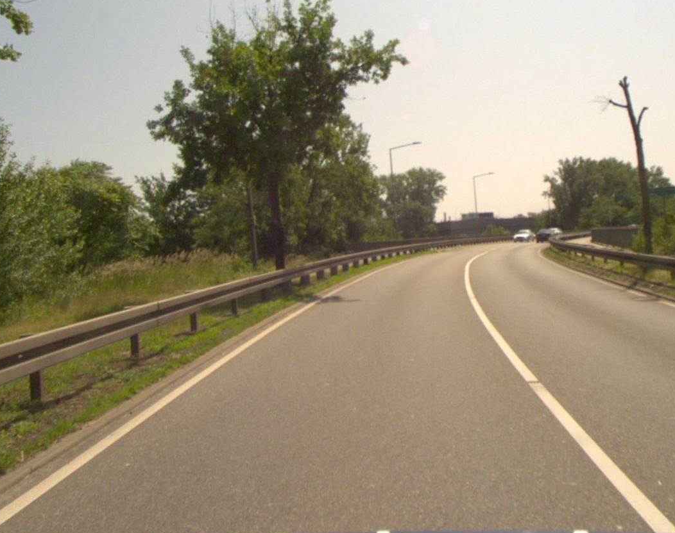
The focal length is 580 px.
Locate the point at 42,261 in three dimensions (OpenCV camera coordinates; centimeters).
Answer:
(-717, -16, 1500)

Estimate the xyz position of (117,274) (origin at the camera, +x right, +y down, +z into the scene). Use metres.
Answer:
(-7.62, 0.26, 21.29)

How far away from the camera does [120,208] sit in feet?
77.2

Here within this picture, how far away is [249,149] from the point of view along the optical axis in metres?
15.6

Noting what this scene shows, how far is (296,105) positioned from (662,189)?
48.6 ft

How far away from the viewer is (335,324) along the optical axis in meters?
11.1

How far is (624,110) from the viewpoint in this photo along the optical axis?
15.4m

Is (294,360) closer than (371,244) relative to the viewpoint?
Yes

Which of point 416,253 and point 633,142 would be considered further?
point 416,253

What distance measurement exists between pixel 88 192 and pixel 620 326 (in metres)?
19.0

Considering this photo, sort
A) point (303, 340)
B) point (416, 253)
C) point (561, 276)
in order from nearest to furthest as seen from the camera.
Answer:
point (303, 340) < point (561, 276) < point (416, 253)

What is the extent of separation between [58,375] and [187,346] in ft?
12.1

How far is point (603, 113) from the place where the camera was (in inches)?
627

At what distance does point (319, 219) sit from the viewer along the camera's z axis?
104 ft

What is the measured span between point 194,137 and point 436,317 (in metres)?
8.76

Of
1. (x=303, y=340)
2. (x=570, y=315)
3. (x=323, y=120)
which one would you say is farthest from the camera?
(x=323, y=120)

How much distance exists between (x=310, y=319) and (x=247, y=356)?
3409mm

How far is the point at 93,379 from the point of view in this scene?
287 inches

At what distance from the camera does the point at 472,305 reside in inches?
501

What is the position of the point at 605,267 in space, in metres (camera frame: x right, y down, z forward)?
(8.65, 0.00, 18.06)

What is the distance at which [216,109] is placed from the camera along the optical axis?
13981 mm

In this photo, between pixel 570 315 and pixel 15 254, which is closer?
pixel 570 315

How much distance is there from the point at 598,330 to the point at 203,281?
1494 cm
